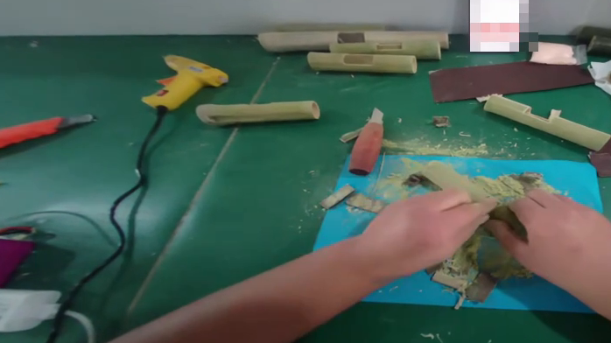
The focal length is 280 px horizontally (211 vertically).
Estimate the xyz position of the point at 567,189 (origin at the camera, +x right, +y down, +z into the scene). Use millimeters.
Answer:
(253, 21, 214)

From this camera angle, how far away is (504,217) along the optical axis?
0.209 m

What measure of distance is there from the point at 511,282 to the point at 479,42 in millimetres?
440

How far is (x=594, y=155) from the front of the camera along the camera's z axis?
0.219 metres

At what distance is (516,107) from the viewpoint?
27.9 centimetres

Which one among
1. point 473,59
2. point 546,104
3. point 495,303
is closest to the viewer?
point 495,303

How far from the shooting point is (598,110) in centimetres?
25.1

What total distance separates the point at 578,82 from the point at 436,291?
0.408m

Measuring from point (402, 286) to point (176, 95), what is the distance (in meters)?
0.460

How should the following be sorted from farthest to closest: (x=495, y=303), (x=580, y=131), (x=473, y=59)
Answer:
(x=473, y=59) > (x=580, y=131) > (x=495, y=303)

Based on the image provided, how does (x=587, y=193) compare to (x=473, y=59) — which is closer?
(x=587, y=193)

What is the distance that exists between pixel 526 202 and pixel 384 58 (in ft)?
1.140

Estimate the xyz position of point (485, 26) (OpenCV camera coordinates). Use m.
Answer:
(0.246, -0.302, 0.384)

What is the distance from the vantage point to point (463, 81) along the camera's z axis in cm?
37.2

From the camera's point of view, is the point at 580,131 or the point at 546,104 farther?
the point at 546,104

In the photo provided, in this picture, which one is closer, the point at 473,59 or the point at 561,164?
the point at 561,164

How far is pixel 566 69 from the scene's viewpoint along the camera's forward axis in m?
0.306

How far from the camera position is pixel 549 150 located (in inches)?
9.90

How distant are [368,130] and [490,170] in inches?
6.36

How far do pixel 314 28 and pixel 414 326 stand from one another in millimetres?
564

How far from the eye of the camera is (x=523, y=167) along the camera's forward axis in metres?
0.250

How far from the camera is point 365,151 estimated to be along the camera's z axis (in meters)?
0.336

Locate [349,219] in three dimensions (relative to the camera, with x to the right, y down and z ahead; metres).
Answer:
(0.039, 0.068, 0.319)
